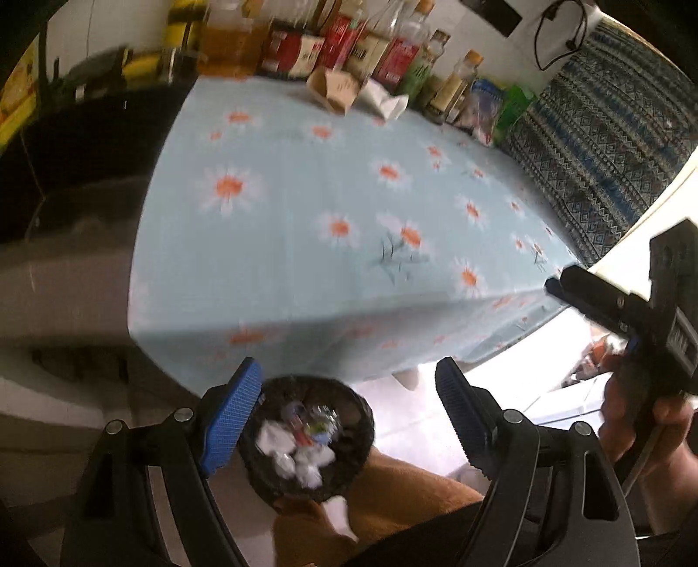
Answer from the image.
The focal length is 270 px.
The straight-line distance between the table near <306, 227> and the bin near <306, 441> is 17.2 inches.
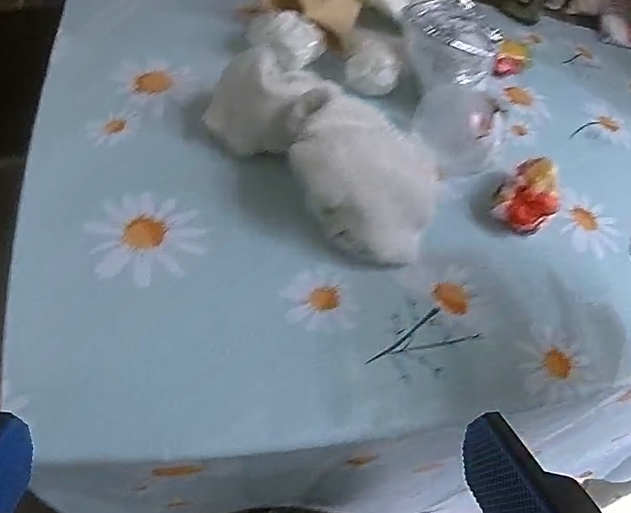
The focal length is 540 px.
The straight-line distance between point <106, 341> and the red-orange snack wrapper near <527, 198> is 10.0 inches.
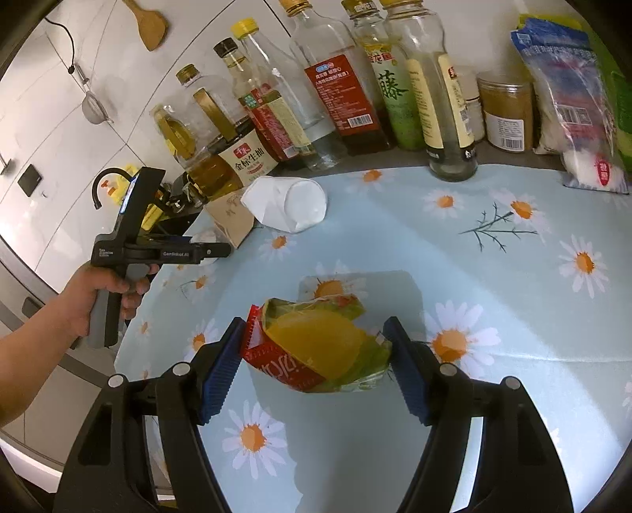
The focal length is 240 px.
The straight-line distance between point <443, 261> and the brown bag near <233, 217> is 10.1 inches.
